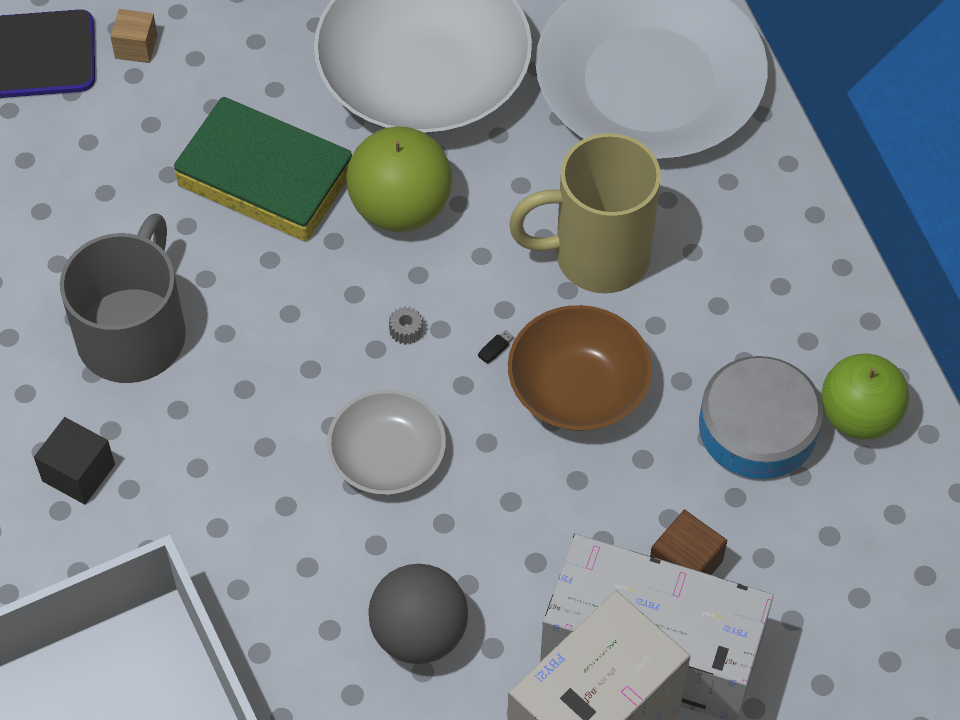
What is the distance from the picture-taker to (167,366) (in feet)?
5.468

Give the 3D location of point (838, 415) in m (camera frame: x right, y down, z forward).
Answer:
(0.251, 0.039, 1.609)

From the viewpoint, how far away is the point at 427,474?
160.5 centimetres

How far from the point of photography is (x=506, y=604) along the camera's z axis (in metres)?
1.576

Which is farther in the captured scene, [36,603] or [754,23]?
[754,23]

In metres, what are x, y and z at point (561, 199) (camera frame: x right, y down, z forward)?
(0.058, -0.115, 1.640)

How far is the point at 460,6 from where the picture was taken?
1819mm

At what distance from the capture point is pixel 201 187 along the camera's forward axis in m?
1.731

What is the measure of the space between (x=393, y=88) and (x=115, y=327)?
32.8 cm

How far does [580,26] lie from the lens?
5.940ft

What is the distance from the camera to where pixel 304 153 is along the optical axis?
1.732 m

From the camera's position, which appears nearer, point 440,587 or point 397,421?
point 440,587

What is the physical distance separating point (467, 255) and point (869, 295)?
30.0 centimetres

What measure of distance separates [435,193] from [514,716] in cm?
44.8

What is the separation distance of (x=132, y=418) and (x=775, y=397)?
0.458 metres

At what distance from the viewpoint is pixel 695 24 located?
5.961ft

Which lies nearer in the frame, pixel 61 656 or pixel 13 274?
pixel 61 656
